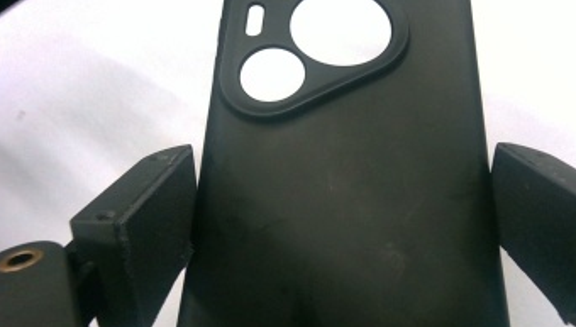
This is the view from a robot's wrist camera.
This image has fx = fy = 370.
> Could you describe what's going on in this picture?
A black phone case with cutouts for the camera sits between two dark gripper fingers, one on each side. The background is a plain, whitish surface that also shows through the openings in the case.
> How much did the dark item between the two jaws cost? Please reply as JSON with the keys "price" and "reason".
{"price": null, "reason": "The photo doesn't show what it cost."}
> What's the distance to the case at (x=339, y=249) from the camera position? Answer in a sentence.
The camera is 8.8 centimeters from the case at (x=339, y=249).
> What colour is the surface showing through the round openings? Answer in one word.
White
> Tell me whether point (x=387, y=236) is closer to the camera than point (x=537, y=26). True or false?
true
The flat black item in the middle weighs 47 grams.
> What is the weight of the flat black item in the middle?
It weighs 47 grams.
